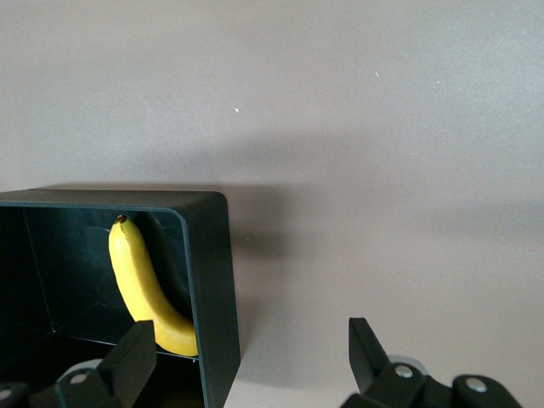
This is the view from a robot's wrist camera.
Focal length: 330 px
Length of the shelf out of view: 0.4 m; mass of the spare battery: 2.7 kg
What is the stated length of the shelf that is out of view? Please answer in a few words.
0.4 m
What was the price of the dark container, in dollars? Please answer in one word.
Unknown
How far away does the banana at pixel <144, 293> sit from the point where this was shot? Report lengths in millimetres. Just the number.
369
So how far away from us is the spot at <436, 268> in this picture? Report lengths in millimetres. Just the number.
310
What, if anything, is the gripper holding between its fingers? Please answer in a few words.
Nothing
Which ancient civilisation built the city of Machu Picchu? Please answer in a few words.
The Inca civilisation
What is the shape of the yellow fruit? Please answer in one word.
Curved
